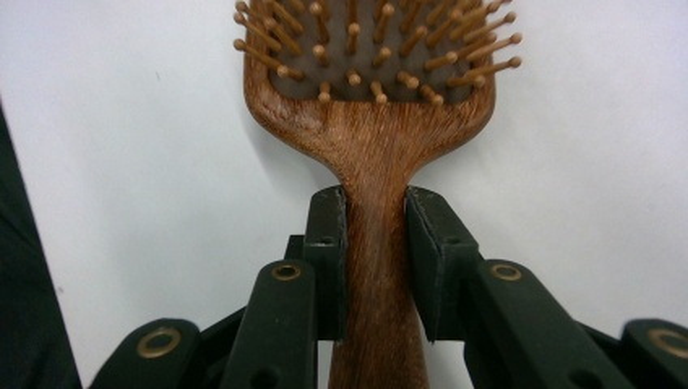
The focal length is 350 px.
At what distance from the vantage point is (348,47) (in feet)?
0.311

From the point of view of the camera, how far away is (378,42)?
0.096 m

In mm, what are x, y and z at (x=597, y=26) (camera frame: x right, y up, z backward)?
(100, 66, -138)

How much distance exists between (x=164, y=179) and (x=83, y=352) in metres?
0.061

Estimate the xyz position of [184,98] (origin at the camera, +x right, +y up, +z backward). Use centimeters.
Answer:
(-6.0, 3.6, -13.2)

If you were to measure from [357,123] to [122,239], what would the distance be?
9.1 cm

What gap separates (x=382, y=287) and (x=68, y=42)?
152mm

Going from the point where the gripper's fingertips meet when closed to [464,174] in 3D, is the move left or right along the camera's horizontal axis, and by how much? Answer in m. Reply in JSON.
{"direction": "right", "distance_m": 0.034}

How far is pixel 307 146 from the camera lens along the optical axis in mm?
95

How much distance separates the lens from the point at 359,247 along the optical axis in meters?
0.087

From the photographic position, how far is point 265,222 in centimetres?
12.1

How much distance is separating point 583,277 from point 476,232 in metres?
0.038

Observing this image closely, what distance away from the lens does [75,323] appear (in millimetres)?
115

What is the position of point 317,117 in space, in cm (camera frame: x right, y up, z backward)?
(-0.7, 2.1, -9.5)

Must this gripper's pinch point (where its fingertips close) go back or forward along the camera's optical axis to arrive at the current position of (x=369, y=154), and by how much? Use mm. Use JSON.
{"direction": "back", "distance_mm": 19}

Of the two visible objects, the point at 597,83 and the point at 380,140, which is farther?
the point at 597,83

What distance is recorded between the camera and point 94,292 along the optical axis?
0.117 m

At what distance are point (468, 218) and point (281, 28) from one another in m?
0.083

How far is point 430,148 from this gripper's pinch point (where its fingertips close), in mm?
30

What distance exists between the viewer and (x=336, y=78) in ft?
0.315

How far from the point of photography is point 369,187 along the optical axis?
9.2cm

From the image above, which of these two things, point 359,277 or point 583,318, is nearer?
point 359,277

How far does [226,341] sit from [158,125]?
3.72 inches

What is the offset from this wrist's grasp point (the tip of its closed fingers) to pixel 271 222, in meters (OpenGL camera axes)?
(-0.033, -0.003, -0.009)

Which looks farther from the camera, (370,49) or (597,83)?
(597,83)
